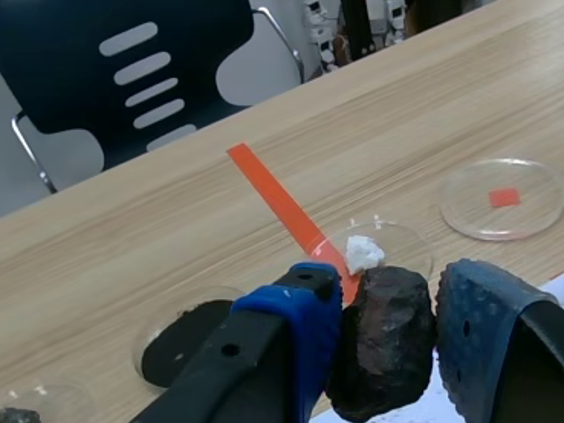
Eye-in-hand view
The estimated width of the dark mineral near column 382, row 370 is 2.2 centimetres.
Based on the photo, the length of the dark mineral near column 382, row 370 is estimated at 3.7 centimetres.
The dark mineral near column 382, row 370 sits 13.7 centimetres from the camera.
